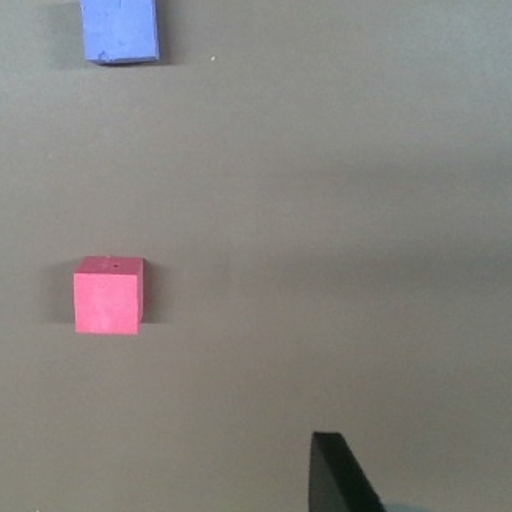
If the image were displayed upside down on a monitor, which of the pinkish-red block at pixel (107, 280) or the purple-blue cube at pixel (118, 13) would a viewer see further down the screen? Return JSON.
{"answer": "the purple-blue cube"}
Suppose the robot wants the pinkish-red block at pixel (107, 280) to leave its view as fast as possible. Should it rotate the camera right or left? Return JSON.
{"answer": "right"}
